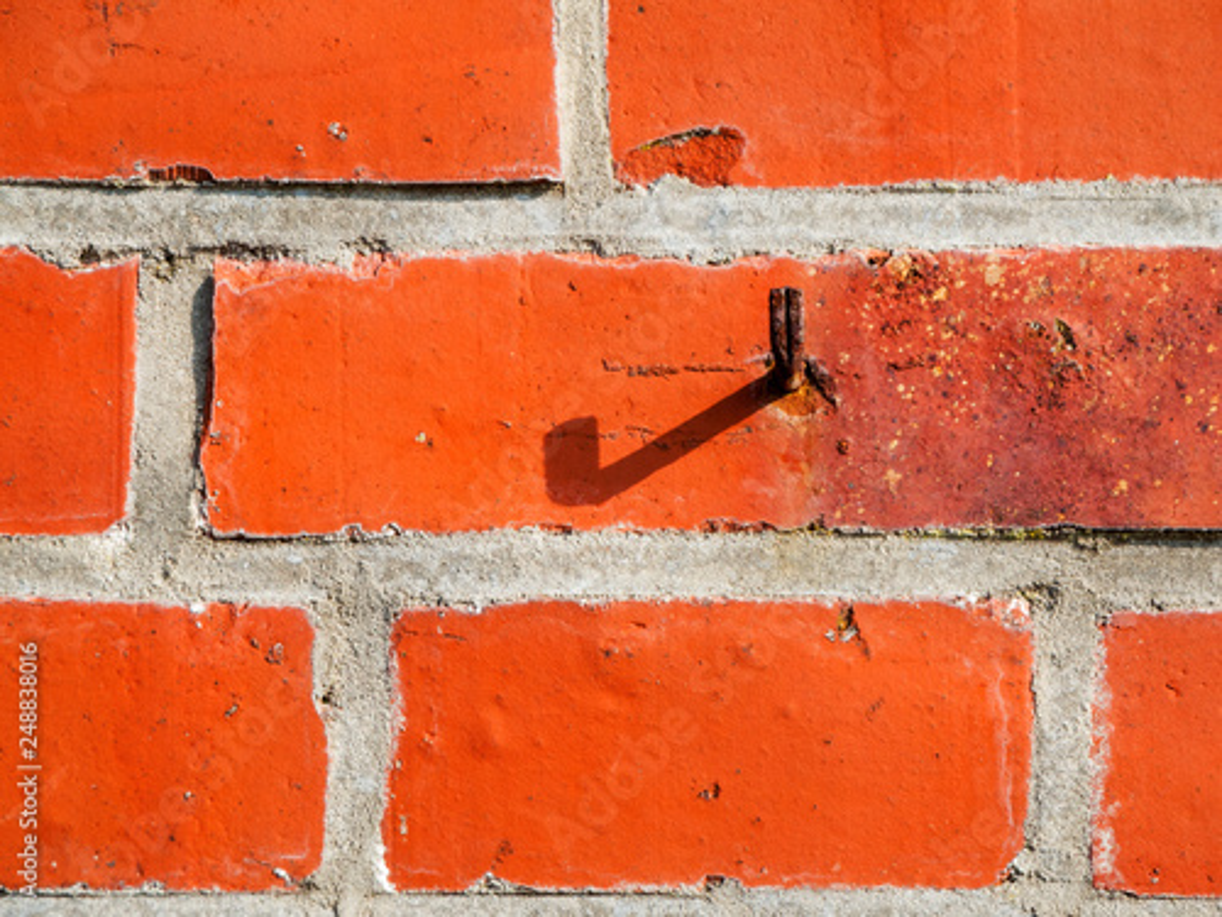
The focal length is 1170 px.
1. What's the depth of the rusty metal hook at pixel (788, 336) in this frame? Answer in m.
Maybe 0.196 m.
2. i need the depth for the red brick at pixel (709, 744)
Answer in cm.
Roughly 22.4 cm from the viewpoint.
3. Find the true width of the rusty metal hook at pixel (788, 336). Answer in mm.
About 5 mm, judging by the image.
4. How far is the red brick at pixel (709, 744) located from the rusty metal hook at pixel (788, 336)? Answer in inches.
My estimate is 3.2 in.
